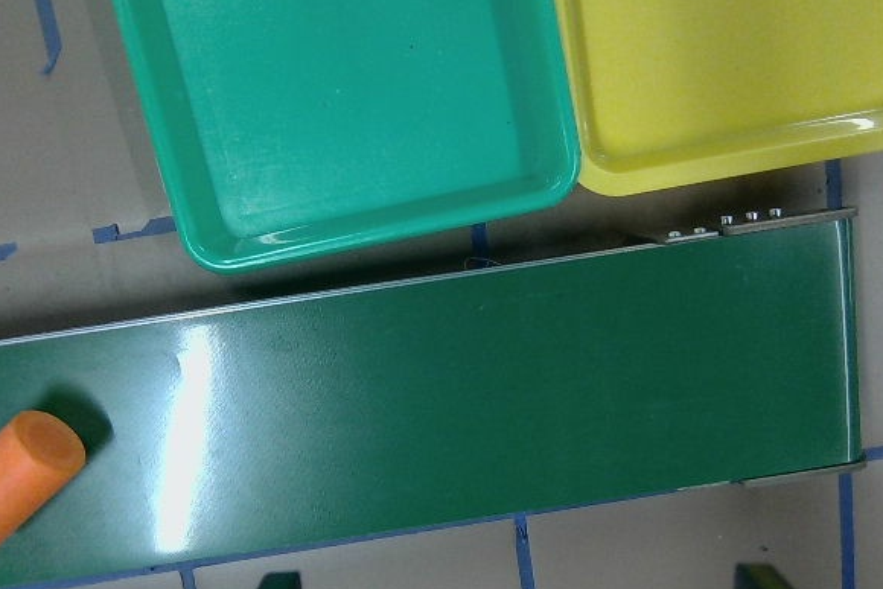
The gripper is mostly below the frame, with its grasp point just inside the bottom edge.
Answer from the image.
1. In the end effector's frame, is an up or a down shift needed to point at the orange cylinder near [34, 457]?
down
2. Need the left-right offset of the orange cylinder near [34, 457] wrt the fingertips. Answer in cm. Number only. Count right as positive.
-25.0
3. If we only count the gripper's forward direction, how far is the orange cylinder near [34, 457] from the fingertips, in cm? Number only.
22.9
